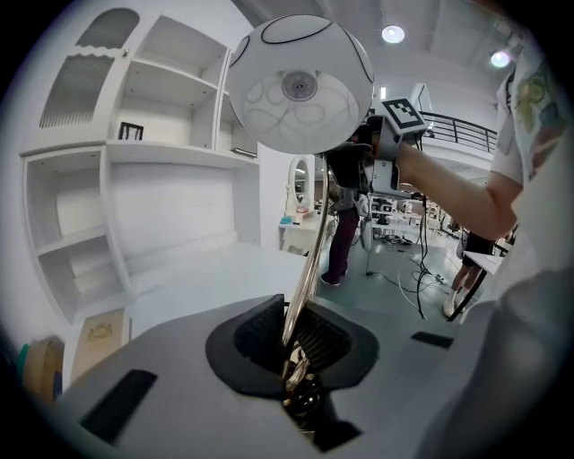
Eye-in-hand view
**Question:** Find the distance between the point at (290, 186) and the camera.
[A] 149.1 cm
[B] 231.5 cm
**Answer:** [A]

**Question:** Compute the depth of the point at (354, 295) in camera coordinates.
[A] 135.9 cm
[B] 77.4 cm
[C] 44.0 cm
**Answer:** [A]

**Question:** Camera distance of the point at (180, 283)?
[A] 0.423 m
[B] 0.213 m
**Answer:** [A]

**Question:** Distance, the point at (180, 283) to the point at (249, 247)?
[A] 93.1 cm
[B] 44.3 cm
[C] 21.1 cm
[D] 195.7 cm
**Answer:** [B]

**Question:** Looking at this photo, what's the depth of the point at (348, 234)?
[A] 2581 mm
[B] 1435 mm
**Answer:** [B]

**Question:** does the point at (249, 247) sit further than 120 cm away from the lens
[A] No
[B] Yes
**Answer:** [A]

